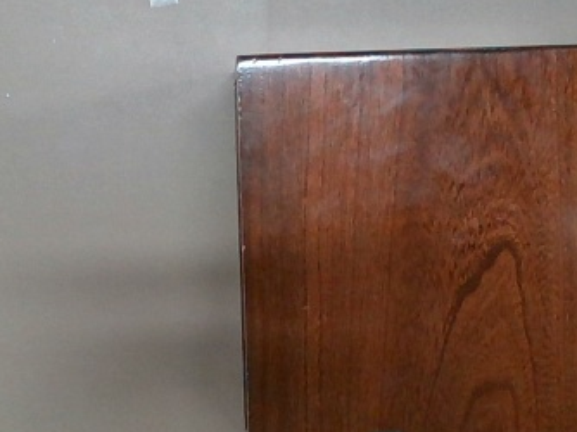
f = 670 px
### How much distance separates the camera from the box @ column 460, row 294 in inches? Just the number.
16.5

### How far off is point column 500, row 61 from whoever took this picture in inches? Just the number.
15.7

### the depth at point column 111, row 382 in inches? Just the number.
24.3

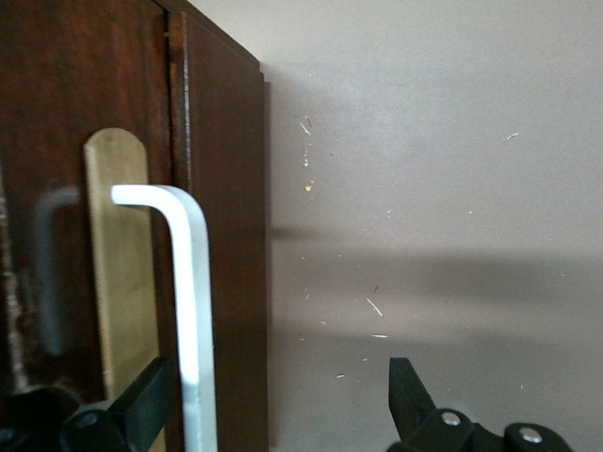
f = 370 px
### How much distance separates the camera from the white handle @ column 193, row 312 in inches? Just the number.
5.2

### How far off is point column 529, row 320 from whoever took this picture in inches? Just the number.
9.7

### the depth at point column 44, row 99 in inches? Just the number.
4.3

